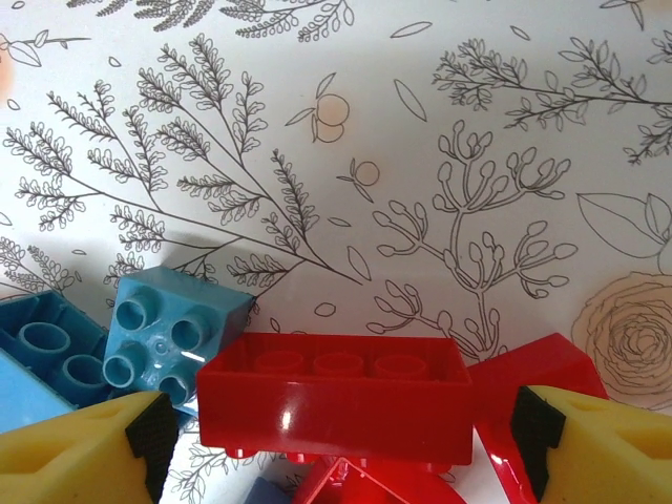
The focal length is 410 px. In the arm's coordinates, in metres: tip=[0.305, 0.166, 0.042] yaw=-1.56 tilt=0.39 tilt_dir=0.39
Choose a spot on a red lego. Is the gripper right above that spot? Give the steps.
Red lego: at (305, 396)
Where the gripper would land: (344, 407)
Gap right in the image ≈ -0.007 m
Gap up in the image ≈ 0.005 m
Image right, in the arm's axes = (cos(yaw), sin(yaw)) = (cos(-1.56), sin(-1.56)) = (0.011, -1.000)
Image up, in the arm's axes = (-sin(yaw), cos(yaw)) = (1.000, 0.011)
Move = gap right × image right + gap up × image up = -0.007 × (0.011, -1.000) + 0.005 × (1.000, 0.011) = (0.005, 0.007) m
New position = tip + move = (0.305, 0.166) + (0.005, 0.007) = (0.310, 0.173) m
Distance to move = √(0.005² + 0.007²) = 0.009 m
Lined up (within 0.02 m)? 0.009 < 0.02, so yes
